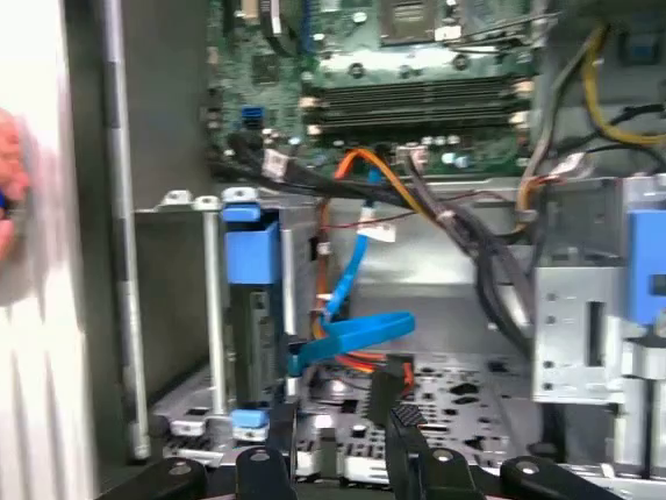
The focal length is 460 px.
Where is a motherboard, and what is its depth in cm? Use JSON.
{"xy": [394, 58], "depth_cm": 34.2}
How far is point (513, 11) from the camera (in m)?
0.320
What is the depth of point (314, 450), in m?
0.225
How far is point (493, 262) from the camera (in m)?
0.264
